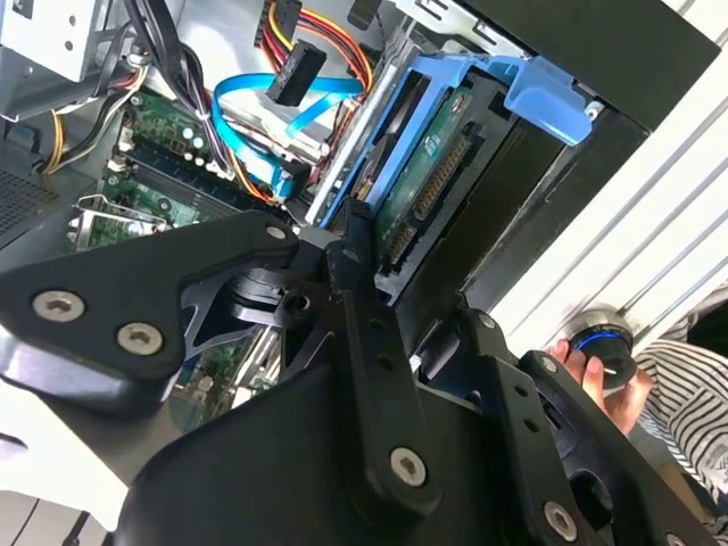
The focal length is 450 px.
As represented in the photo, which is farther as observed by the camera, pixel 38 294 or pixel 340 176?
pixel 340 176

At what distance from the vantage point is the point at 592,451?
3.80 inches

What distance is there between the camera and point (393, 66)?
19.7cm

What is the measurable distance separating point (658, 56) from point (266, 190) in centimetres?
24.8

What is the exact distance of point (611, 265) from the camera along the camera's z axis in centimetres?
42.1

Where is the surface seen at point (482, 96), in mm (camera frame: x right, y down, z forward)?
(30, -43, 110)

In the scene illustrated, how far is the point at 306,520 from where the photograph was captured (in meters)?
0.057

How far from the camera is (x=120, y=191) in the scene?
370 millimetres

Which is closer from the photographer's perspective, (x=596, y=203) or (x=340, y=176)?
(x=340, y=176)

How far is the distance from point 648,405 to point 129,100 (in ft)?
2.754

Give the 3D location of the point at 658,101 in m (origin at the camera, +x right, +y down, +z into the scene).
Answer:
(0.117, -0.067, 0.177)

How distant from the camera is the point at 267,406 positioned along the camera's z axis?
0.070 metres

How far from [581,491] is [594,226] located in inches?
14.04

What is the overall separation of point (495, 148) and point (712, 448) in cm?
73.0

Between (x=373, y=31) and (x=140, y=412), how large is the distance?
0.314m

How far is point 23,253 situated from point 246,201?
0.513 feet

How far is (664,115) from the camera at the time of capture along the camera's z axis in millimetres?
179

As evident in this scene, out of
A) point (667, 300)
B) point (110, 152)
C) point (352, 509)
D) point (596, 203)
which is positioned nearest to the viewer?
point (352, 509)

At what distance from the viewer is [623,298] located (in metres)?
0.440

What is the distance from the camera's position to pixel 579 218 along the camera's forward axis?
0.397 metres

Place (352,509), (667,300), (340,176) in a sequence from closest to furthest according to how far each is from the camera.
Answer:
(352,509) < (340,176) < (667,300)

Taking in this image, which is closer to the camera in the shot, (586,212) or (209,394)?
(586,212)

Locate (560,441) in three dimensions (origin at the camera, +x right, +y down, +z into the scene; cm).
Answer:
(4.6, 4.0, 10.5)
